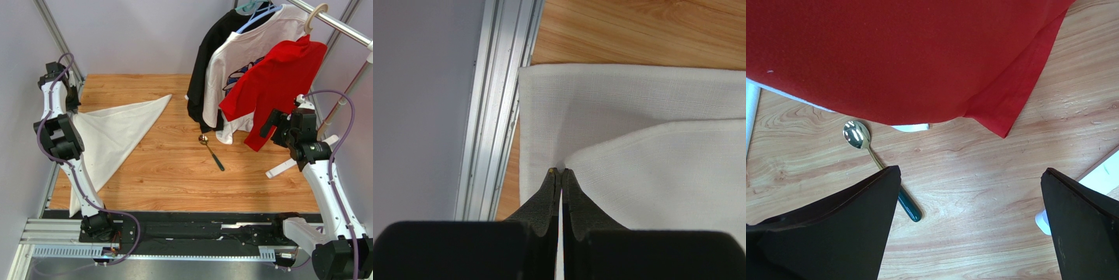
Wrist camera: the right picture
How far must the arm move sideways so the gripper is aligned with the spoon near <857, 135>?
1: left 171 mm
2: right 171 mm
1: left 171 mm
